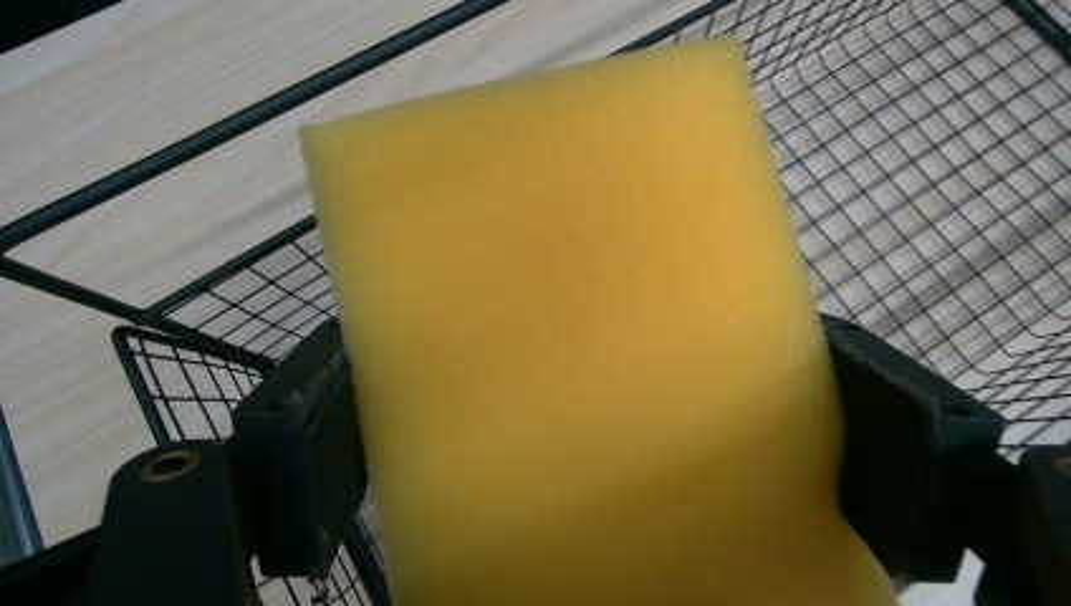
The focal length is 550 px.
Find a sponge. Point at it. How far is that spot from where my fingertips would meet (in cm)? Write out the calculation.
Where the fingertips would meet: pixel (582, 339), depth ~ 11.4 cm
Sponge: pixel (582, 329), depth ~ 7.6 cm
Ahead = object depth - fingertip depth = 7.6 - 11.4 = -3.8 cm
Right of the fingertips ~ -0.3 cm
Down from the fingertips ~ -0.4 cm
Total distance = sqrt(ahead**2 + right**2 + down**2) = sqrt((-3.8)**2 + (-0.3)**2 + (-0.4)**2) = 3.8 cm
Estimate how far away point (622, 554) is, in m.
0.075
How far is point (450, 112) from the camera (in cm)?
7.6
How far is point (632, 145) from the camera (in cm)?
7.8
